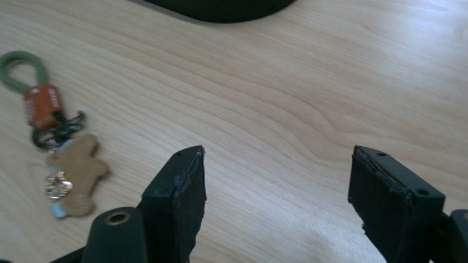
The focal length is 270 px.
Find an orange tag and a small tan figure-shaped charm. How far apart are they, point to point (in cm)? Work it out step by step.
Orange tag: pixel (44, 104), depth ≈ 19.7 cm
Small tan figure-shaped charm: pixel (71, 161), depth ≈ 18.2 cm
Difference in the image plane ≈ 5.1 cm
Depth difference = 19.7 - 18.2 = 1.5 cm
Total distance = √(difference in the image plane² + depth difference²) = √(5.1² + 1.5²) = 5.3 cm
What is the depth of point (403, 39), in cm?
22.0
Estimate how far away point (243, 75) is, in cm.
21.2
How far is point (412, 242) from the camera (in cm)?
7.0
